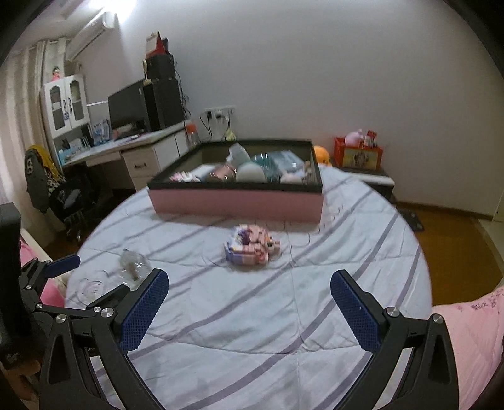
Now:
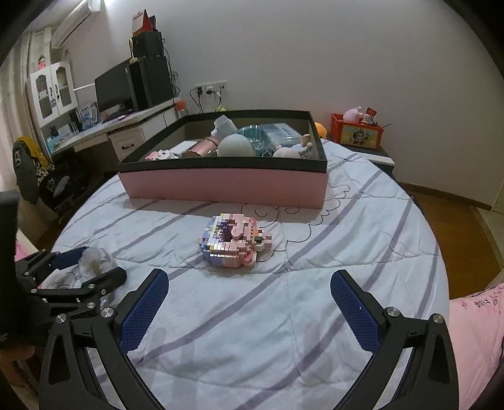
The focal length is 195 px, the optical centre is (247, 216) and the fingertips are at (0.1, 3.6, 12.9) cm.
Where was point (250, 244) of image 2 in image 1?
[263, 247]
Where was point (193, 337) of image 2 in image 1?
[220, 315]
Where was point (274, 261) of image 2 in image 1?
[281, 260]
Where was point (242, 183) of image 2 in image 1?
[255, 201]
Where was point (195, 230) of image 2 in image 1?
[218, 238]
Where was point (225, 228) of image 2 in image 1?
[244, 235]
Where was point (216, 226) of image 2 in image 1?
[237, 233]
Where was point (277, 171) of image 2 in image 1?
[284, 192]
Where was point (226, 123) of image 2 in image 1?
[241, 152]
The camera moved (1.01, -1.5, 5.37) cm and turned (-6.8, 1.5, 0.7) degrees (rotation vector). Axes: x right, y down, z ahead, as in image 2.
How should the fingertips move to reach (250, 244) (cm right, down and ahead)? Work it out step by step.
In image 1: (263, 247)
Lens distortion: too large to triangulate
Depth ≈ 16.0 cm
Right of the camera = (x - centre x) × depth / focal length = (250 - 247) × 16.0 / 195 = 0.2 cm
Down from the camera = (y - centre y) × depth / focal length = (244 - 216) × 16.0 / 195 = 2.3 cm
Offset = (right, down, depth) - fingertips = (0.2, 2.3, 16.0) - (0.1, 3.6, 12.9) = (0.1, -1.3, 3.1) cm
Is that point where the fingertips would close? no
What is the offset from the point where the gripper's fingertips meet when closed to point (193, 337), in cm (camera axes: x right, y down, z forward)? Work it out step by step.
In image 1: (220, 315)
Lens distortion: too large to triangulate
Depth ≈ 11.7 cm
Right of the camera ≈ -3.9 cm
Down from the camera ≈ 8.7 cm
Offset = (right, down, depth) - fingertips = (-3.9, 8.7, 11.7) - (0.1, 3.6, 12.9) = (-4.0, 5.1, -1.2) cm
Is that point where the fingertips would close? no
